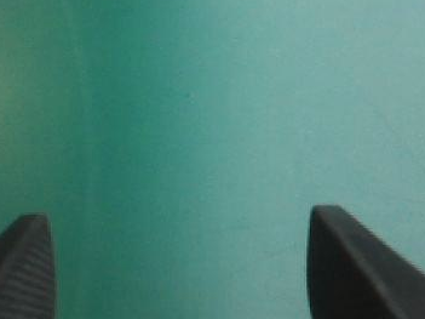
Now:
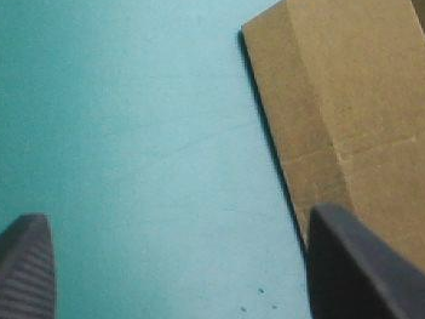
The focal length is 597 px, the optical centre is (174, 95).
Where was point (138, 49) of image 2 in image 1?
[248, 159]
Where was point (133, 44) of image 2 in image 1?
[244, 155]
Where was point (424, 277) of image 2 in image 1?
on the gripper
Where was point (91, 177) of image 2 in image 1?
[204, 268]
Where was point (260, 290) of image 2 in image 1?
out of view
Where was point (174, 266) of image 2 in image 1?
out of view
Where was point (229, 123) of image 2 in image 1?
hidden
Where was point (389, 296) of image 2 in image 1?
on the gripper
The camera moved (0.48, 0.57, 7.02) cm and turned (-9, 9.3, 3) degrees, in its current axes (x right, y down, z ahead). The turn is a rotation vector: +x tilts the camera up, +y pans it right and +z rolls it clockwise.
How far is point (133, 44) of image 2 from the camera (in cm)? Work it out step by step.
In image 1: (244, 155)
Lens distortion: small
With the camera's turn undone = (244, 155) rotated by (9, -9.3, -3) degrees = (147, 60)
Parallax in y = 60 - 44 = 16 px
Pixels from centre = 60 - 95 = -35 px
Depth = (focal length × move down - pixels from centre × move ahead) / parallax = (597 × 0.57 - (-35) × 7.02) / 16 = (340.29 - (-245.7)) / 16 = 585.99 / 16 = 36.6 cm
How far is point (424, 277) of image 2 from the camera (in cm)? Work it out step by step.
In image 1: it moves with the camera, so can't triangulate
Depth ≈ 8.9 cm
